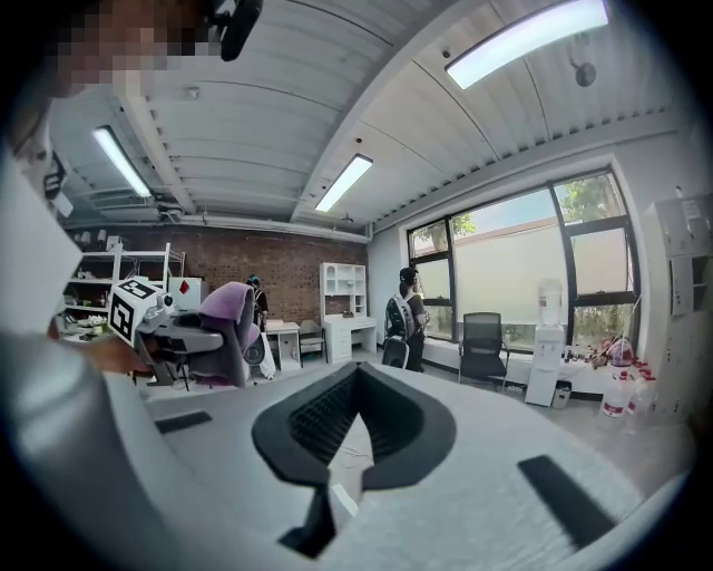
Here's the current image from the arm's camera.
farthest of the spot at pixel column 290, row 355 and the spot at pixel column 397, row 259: the spot at pixel column 397, row 259
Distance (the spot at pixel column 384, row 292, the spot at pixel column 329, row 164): 8.8 ft
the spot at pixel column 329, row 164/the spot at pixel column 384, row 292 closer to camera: the spot at pixel column 329, row 164
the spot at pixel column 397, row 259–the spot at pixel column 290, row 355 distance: 9.3 ft
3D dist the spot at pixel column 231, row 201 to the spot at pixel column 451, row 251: 13.2 ft
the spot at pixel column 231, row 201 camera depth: 7.9 ft
